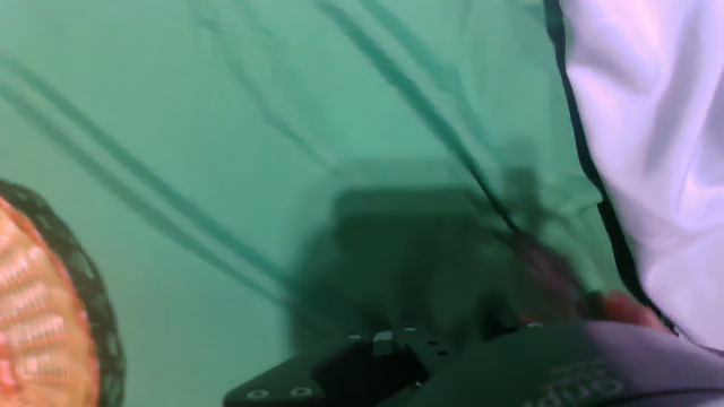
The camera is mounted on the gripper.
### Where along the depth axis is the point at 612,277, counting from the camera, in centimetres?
~39.2 centimetres

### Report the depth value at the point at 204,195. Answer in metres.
~0.341 metres

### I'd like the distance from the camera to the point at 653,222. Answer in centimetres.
~34.2 centimetres

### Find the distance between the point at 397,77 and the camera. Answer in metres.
~0.345 metres

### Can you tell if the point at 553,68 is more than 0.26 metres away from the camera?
Yes

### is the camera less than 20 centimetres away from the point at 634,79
No

